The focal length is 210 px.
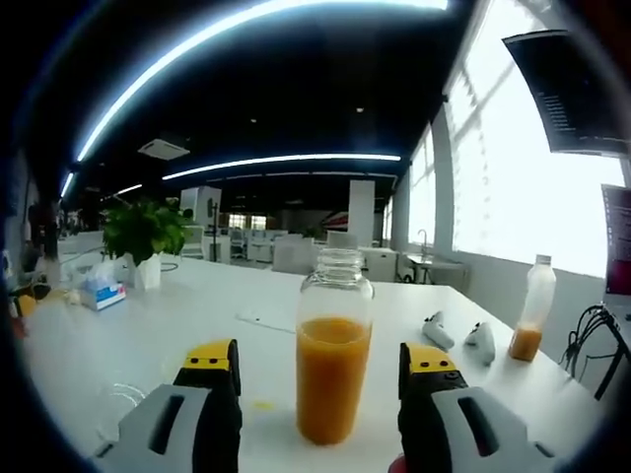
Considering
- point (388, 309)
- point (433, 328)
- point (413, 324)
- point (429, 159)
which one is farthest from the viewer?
point (429, 159)

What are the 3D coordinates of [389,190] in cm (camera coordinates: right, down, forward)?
(163.0, -130.9, 492.5)

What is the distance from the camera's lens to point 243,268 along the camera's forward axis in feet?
3.434

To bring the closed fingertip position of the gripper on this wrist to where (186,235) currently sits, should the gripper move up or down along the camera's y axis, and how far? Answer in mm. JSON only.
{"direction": "up", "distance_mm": 84}

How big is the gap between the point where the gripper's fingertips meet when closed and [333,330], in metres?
0.028

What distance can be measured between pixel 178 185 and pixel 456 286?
20.619 feet

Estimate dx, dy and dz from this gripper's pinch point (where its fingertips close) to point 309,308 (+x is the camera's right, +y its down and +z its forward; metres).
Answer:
(-0.024, -0.002, 0.036)

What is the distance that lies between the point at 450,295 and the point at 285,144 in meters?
4.010

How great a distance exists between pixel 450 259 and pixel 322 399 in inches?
75.97

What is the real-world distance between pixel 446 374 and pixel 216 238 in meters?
4.637

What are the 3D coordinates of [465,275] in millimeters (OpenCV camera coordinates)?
(1193, 273, 1461)

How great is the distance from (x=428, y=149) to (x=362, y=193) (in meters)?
2.106

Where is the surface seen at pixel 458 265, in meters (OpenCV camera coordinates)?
(1.070, 0.179, 1.413)

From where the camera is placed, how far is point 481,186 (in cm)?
126.4

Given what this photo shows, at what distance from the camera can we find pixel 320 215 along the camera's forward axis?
16.168 ft

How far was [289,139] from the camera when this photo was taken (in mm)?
3654

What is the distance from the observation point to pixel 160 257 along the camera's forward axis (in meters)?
0.595

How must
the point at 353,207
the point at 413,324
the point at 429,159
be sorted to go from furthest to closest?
the point at 353,207, the point at 429,159, the point at 413,324

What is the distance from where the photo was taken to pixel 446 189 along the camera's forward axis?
2.052m

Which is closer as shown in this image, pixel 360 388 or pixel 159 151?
pixel 360 388

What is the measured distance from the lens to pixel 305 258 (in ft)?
8.724

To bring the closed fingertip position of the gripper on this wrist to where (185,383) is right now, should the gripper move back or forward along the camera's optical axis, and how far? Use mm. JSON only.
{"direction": "back", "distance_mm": 73}

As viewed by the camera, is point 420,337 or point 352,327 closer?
point 352,327

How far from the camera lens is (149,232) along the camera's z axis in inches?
18.37

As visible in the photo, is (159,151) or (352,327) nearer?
(352,327)

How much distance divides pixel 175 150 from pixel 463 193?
180.71 inches

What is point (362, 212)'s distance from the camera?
4.701 meters
